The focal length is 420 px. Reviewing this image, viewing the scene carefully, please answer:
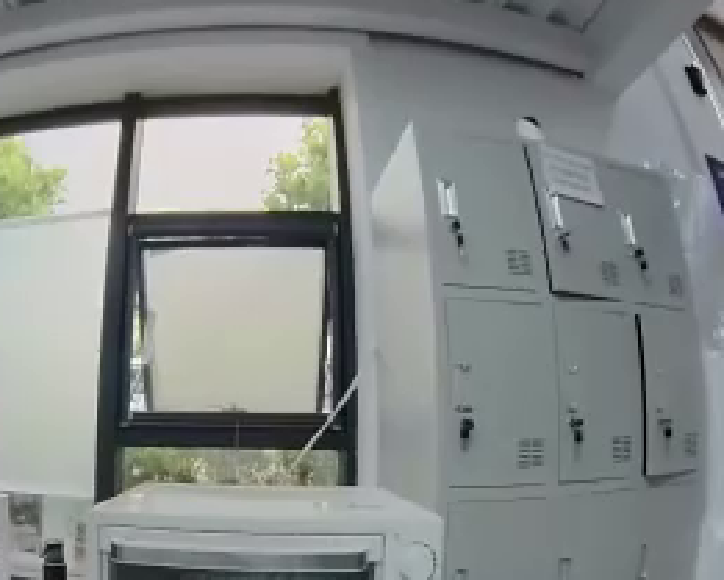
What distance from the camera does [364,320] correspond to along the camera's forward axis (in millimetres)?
1495

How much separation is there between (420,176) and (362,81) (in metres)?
0.834

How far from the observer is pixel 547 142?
121.4 centimetres

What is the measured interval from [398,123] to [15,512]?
2232 millimetres

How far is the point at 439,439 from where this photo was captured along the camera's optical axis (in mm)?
890

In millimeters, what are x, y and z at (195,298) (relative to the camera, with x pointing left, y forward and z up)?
(670, 1635, -19)

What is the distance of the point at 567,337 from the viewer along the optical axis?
1.045 meters

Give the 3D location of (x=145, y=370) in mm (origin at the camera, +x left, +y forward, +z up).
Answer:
(855, 1505, -307)

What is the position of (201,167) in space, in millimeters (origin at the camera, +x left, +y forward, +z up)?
(674, 1766, 561)

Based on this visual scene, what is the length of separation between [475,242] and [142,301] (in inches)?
50.19

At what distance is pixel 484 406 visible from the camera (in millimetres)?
936

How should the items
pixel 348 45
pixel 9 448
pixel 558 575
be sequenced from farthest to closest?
pixel 348 45 > pixel 9 448 > pixel 558 575

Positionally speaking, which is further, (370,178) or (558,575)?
(370,178)

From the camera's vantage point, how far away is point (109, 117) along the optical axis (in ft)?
5.533

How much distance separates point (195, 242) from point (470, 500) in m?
1.378

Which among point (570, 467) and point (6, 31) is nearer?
point (570, 467)

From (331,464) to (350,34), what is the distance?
5.815 feet

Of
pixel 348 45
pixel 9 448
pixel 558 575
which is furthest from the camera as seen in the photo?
pixel 348 45

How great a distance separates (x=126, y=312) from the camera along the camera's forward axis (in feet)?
4.664

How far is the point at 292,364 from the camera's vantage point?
168.4 cm

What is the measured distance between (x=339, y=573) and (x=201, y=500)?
211 millimetres

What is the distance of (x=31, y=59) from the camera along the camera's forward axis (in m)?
1.375
